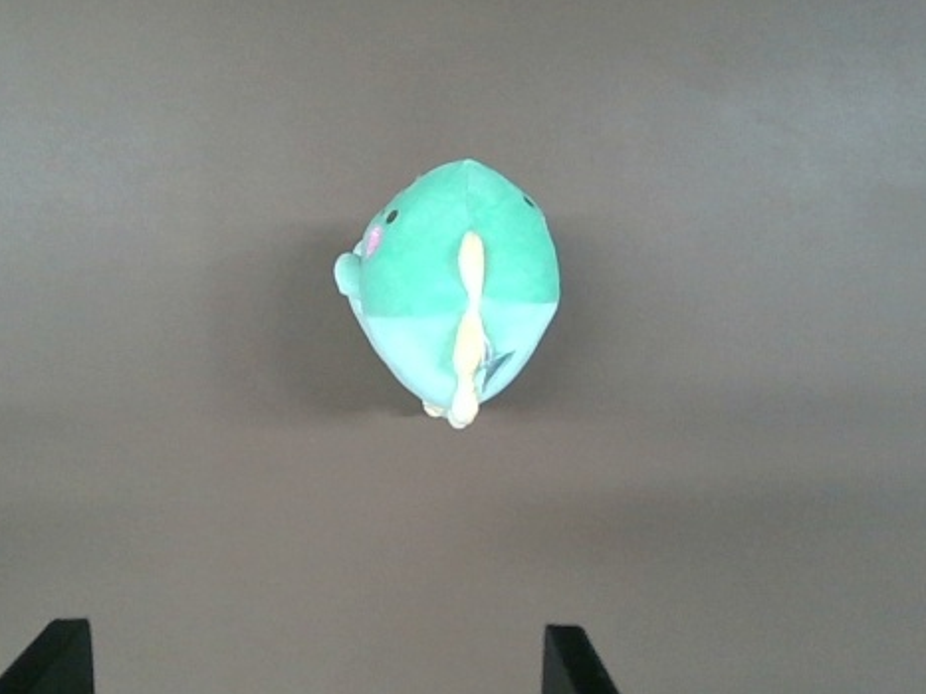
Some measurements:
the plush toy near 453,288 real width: 0.112 metres
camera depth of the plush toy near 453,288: 0.360 metres
